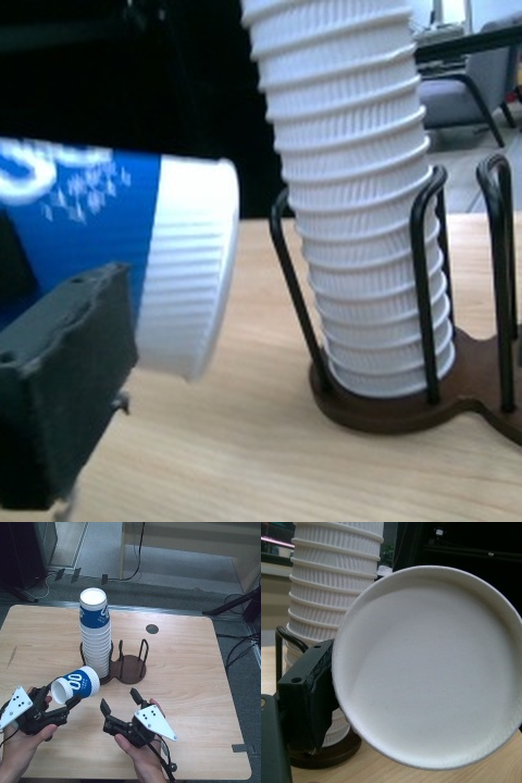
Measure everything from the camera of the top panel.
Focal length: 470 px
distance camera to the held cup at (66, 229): 132 millimeters
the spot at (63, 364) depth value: 69 millimeters
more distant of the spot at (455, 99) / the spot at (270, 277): the spot at (455, 99)
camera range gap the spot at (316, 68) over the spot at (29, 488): 136 millimeters
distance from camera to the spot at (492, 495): 209 millimeters
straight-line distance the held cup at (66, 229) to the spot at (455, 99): 3340 millimeters
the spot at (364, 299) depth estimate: 243 millimeters
